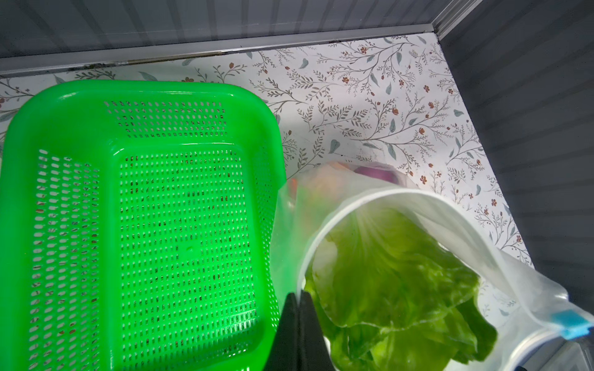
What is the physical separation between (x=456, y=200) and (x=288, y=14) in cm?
50.2

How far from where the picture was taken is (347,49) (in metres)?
0.452

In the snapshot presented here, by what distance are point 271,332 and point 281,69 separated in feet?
1.376

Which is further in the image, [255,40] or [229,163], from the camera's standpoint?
[255,40]

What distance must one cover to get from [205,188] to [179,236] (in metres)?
0.074

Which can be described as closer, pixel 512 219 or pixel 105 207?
pixel 105 207

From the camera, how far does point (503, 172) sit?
0.540 meters

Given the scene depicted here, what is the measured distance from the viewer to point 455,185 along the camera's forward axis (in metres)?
0.462

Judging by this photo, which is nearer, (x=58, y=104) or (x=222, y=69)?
(x=58, y=104)

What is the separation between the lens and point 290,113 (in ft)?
1.274

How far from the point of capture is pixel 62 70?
0.309 meters

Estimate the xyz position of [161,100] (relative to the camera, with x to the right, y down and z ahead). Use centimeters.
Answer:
(-16.3, -9.7, 25.0)

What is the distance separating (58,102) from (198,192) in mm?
168

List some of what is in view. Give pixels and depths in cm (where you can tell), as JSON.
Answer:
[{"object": "cabbage", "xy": [395, 279]}, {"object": "green basket", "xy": [144, 224], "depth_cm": 29.2}]

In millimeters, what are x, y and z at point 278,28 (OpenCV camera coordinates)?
(-37, -300, 424)

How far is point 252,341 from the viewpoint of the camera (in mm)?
303

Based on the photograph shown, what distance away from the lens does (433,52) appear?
0.522 metres

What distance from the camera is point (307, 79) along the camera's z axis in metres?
0.412
